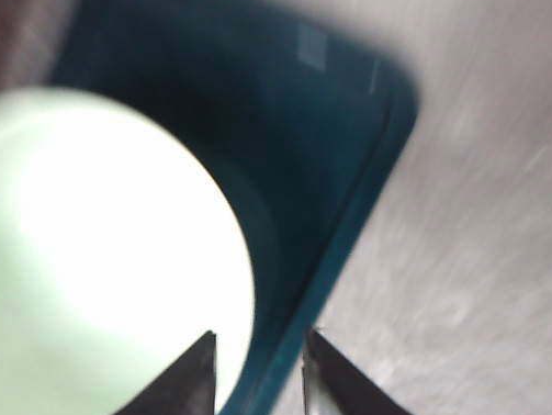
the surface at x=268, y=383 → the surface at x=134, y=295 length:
7.3cm
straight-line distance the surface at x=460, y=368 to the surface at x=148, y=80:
19.3cm
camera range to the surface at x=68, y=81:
23.5cm
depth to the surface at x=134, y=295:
21.9cm
